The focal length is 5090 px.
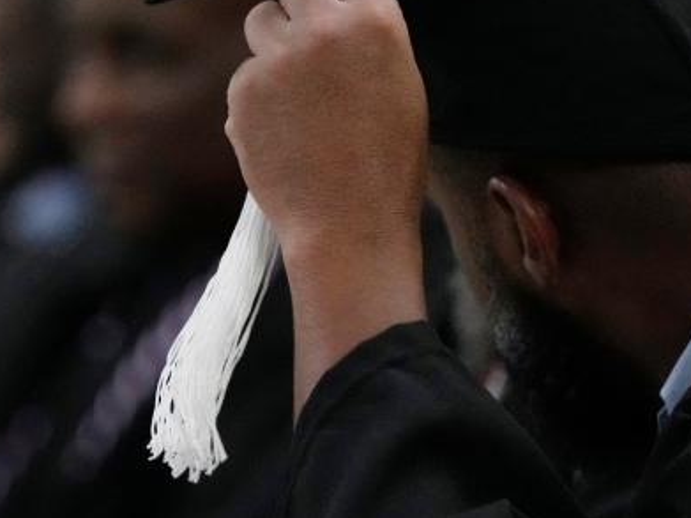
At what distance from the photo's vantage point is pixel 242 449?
5.22 meters

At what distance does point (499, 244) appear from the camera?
2.96 m

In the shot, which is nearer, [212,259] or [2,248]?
[212,259]

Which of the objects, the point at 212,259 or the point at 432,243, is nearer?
the point at 432,243

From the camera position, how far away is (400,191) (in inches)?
108

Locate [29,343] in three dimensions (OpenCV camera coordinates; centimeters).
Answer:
(-43, 12, 694)

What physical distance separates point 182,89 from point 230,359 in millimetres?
2828

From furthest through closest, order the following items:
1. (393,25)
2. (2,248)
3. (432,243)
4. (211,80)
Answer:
(2,248) > (211,80) > (432,243) > (393,25)

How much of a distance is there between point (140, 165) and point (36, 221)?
79.5 inches

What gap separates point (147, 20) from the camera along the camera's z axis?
5763 millimetres

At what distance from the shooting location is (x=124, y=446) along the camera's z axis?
598cm

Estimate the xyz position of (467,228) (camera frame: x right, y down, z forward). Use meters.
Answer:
(0.07, -0.02, 3.02)

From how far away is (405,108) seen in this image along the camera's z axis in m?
2.73

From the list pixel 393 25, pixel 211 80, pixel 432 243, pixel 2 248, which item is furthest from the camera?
pixel 2 248

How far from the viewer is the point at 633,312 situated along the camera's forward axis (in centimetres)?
291

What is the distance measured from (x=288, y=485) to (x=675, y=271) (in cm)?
27

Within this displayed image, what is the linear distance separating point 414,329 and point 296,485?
4.1 inches

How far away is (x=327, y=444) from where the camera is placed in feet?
8.79

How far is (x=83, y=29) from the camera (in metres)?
6.05

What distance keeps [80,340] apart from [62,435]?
43 centimetres

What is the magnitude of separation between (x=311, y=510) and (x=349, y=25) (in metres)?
0.26

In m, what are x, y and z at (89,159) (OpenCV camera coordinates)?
(-0.30, -0.12, 6.01)

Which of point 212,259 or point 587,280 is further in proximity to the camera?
point 212,259
